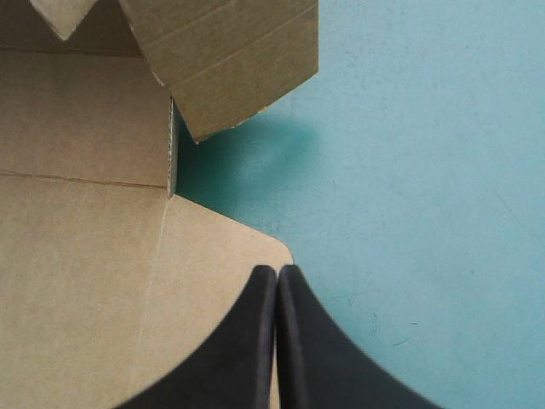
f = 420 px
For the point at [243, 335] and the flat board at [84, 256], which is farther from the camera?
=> The flat board at [84, 256]
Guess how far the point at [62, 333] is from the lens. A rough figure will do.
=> Around 29 cm
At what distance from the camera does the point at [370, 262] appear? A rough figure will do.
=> Around 29 cm
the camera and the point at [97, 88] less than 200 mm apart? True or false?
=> False
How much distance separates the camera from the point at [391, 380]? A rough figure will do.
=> Around 7 cm
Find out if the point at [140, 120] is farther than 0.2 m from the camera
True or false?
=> True
